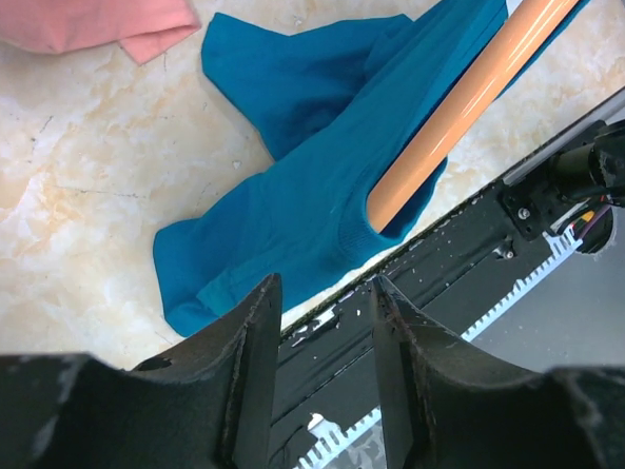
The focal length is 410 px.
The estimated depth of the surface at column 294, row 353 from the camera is 415 millimeters.
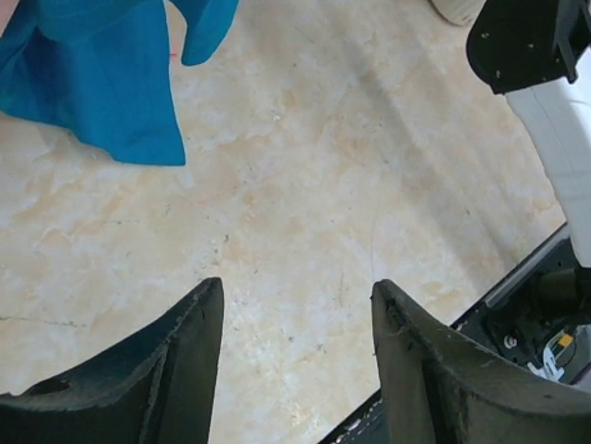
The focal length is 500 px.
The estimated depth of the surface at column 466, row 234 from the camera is 553 millimeters.
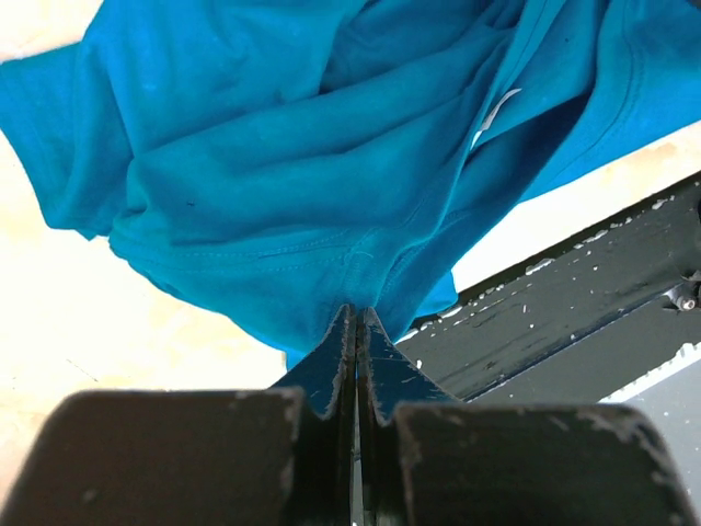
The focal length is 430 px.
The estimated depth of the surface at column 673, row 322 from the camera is 302 millimeters.
